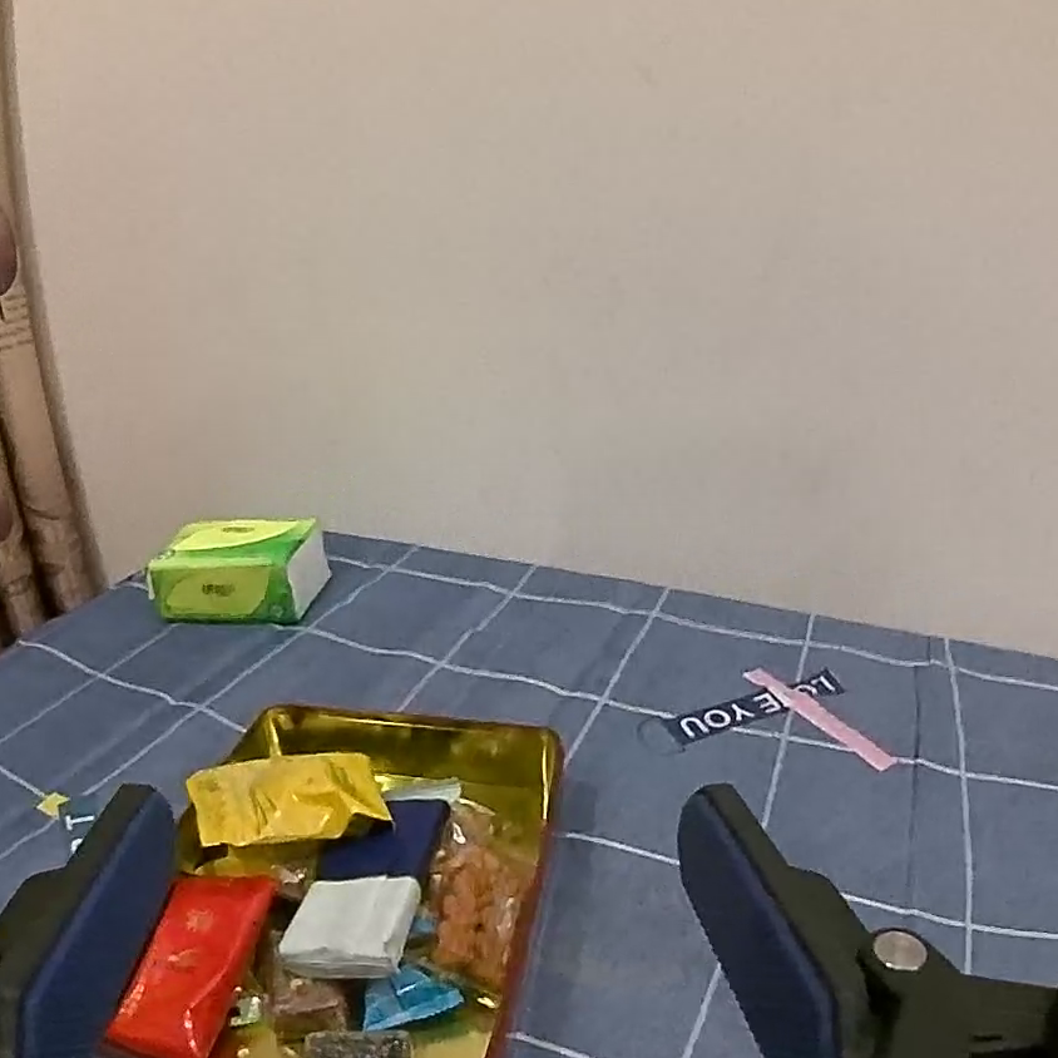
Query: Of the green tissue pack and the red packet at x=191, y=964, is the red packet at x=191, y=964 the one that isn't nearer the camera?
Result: No
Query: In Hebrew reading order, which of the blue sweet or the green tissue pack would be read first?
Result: The blue sweet
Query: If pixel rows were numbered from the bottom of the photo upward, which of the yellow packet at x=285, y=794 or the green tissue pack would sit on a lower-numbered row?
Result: The yellow packet
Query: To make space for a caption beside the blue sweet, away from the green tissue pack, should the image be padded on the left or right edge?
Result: Right
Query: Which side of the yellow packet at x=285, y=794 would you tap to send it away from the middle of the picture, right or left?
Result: Right
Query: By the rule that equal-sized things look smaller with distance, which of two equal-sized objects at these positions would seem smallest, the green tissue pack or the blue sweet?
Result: The green tissue pack
